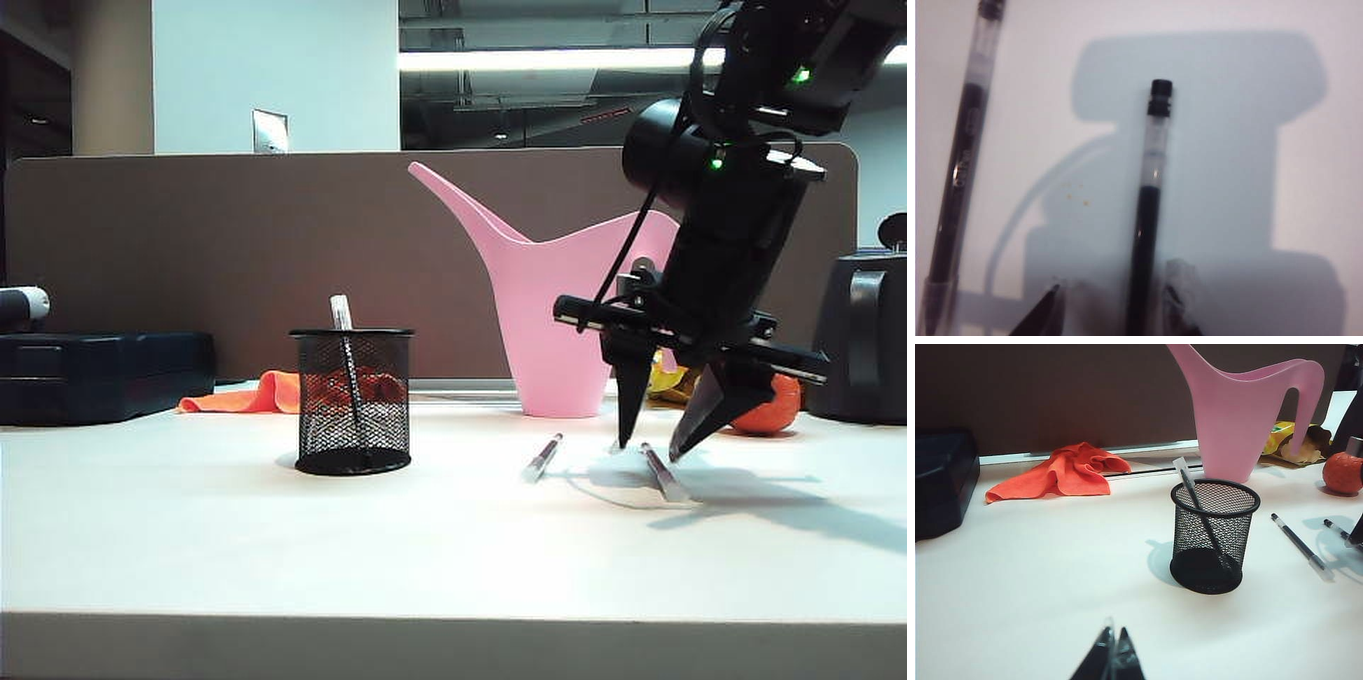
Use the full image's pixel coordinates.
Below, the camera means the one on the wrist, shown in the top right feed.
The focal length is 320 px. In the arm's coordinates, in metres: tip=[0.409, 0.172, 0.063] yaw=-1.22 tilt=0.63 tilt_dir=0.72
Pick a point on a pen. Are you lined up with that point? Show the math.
Pen: at (1149, 210)
Going straight down, the gripper lands at: (1129, 275)
Offset right in the image ≈ 0.006 m
Offset up in the image ≈ 0.023 m
Image right, in the arm's axes = (cos(yaw), sin(yaw)) = (cos(-1.22), sin(-1.22)) = (0.344, -0.939)
Image up, in the arm's axes = (-sin(yaw), cos(yaw)) = (0.939, 0.344)
Move = offset right × image right + offset up × image up = 0.006 × (0.344, -0.939) + 0.023 × (0.939, 0.344) = (0.024, 0.002) m
Target = tip + move = (0.409, 0.172) + (0.024, 0.002) = (0.433, 0.174) m
Distance to move = √(0.024² + 0.002²) = 0.024 m
Lined up (within 0.02 m)? 0.024 ≥ 0.02, so no
